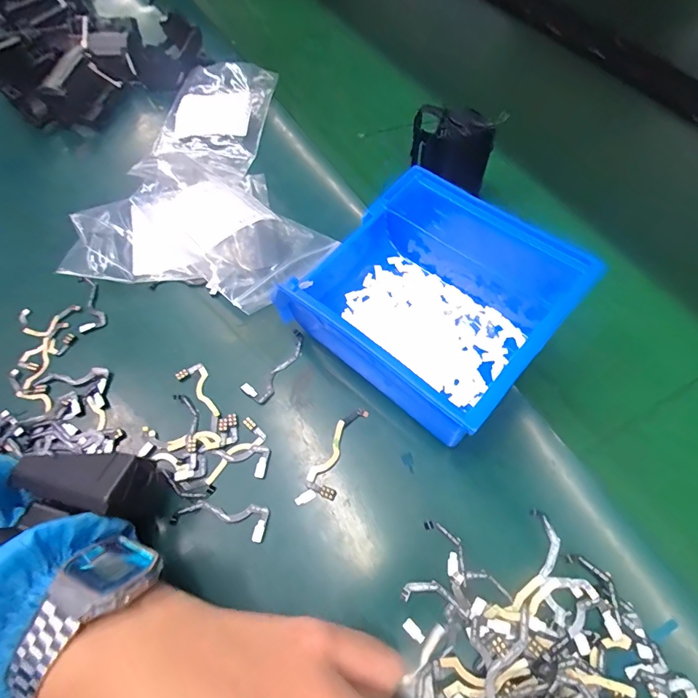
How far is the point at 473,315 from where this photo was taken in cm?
27.3

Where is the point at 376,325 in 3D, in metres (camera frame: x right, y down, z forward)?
(0.018, -0.015, 0.280)

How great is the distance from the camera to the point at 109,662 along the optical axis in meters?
0.156

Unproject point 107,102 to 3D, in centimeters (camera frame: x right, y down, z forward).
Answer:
(-24.1, -24.6, 42.8)

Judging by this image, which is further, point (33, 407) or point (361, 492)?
point (33, 407)

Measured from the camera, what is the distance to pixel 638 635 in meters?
0.191

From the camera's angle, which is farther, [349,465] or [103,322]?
[103,322]

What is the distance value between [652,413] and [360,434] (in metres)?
0.172

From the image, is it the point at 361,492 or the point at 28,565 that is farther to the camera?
the point at 361,492

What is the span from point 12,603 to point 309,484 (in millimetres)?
132

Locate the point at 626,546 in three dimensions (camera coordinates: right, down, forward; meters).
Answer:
(0.137, 0.098, 0.212)

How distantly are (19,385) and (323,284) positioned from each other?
0.702ft

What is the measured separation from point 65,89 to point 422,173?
0.379m

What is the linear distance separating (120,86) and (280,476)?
1.447ft

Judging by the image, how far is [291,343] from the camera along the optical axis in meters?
0.282

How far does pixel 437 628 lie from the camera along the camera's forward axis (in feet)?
0.664

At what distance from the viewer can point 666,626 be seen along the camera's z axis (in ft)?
0.633

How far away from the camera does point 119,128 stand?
432 millimetres

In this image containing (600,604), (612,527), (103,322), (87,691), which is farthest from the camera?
(103,322)

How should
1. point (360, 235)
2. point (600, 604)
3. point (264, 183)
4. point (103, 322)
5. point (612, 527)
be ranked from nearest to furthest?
point (600, 604) < point (612, 527) < point (360, 235) < point (103, 322) < point (264, 183)

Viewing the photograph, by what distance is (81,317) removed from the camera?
308 mm

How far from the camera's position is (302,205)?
1.149 feet

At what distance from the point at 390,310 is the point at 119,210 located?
0.238 metres
